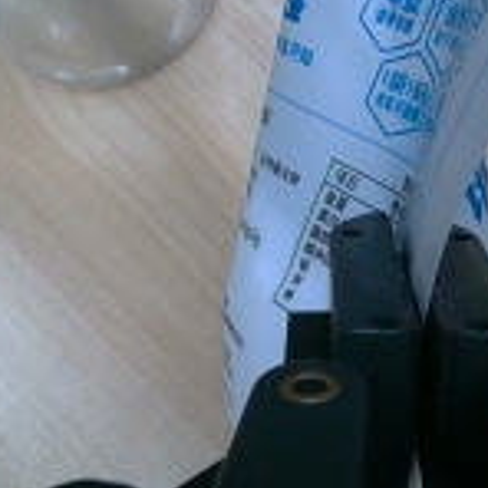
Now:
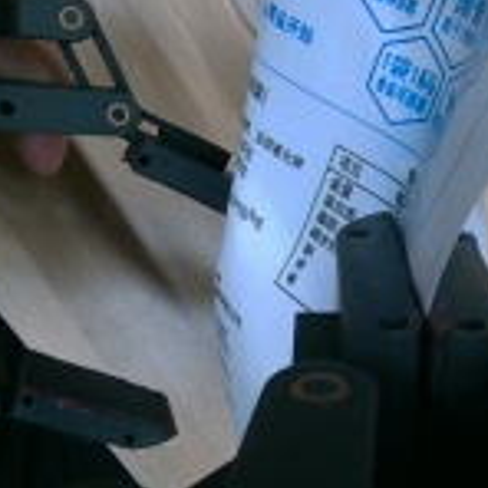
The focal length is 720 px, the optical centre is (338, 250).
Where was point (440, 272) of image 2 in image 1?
on the gripper
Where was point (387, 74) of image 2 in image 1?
moved
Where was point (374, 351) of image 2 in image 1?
on the gripper
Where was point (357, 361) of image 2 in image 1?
on the gripper
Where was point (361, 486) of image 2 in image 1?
on the gripper
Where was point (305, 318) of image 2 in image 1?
on the gripper
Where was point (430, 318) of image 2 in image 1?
on the gripper
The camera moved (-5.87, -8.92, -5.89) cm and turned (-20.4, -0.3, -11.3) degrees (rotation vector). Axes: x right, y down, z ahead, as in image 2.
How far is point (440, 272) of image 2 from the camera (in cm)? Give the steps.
In image 1: it moves with the camera, so can't triangulate
Depth by eye ≈ 9.6 cm
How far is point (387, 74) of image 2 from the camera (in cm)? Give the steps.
In image 1: it moved, so can't triangulate
Depth by eye ≈ 11.8 cm
